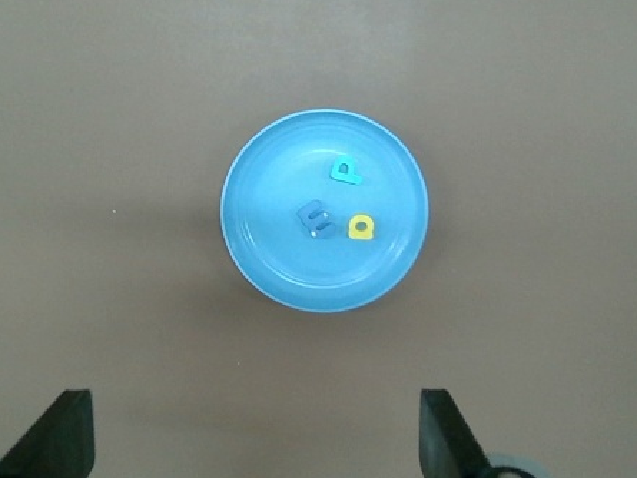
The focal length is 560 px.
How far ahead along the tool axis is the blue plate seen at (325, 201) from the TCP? Roughly 0.39 metres
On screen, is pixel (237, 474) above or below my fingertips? Below
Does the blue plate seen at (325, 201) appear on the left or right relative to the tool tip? Right
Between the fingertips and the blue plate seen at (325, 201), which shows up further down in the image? The fingertips
